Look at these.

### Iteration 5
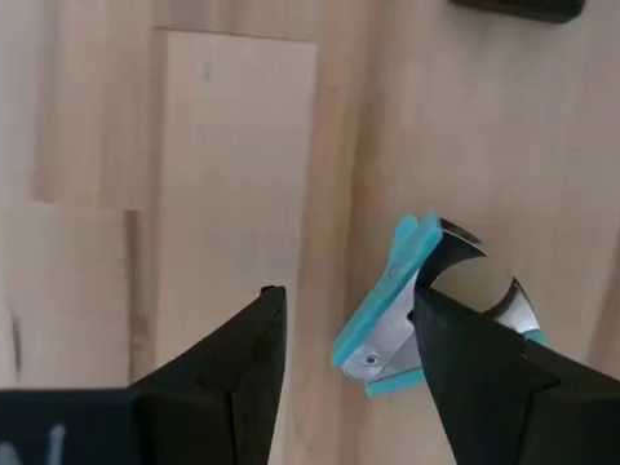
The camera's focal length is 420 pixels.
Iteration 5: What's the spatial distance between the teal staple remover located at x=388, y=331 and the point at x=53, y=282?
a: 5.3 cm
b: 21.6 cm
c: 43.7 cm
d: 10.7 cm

d


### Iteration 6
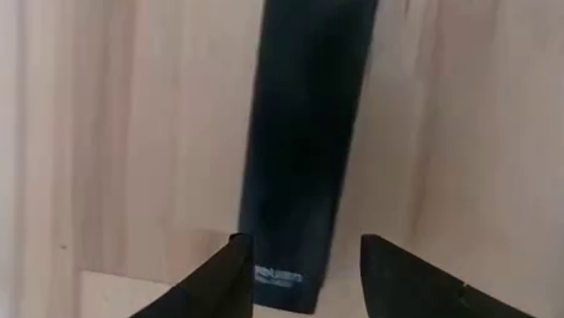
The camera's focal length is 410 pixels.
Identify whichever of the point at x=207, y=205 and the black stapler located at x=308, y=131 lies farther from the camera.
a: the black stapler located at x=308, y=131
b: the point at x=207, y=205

b


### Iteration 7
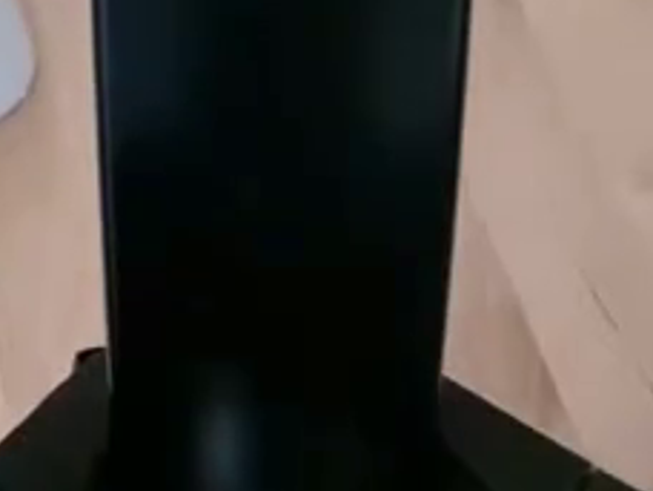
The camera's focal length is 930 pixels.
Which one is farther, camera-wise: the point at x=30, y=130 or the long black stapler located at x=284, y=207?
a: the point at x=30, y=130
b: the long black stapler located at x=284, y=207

a

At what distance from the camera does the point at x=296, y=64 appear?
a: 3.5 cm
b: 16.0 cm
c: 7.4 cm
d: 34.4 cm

c

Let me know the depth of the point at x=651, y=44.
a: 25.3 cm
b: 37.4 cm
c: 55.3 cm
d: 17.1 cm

b


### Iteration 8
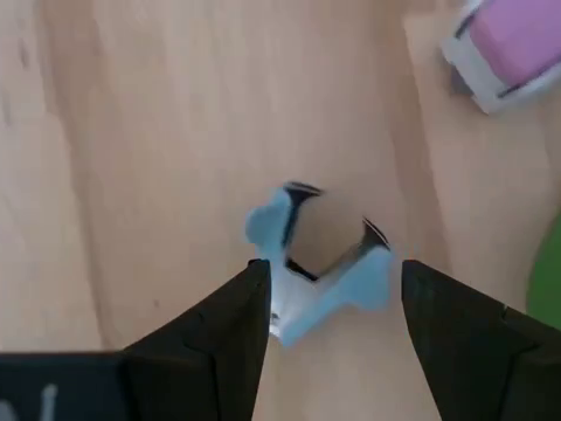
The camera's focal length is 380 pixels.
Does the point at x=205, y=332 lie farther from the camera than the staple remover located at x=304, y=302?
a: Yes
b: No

b

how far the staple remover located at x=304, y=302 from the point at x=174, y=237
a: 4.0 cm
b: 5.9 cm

b

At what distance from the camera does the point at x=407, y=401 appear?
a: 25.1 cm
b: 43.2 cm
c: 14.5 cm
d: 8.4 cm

c

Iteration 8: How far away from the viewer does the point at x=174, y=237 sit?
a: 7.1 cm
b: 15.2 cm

b

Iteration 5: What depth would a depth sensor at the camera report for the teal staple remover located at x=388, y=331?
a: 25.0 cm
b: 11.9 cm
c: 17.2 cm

b

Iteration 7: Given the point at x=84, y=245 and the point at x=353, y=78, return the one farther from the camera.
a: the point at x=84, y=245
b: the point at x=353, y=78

a

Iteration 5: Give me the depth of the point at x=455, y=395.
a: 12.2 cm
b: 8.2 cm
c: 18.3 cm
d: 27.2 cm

b

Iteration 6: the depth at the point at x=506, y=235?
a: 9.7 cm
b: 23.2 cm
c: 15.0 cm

c

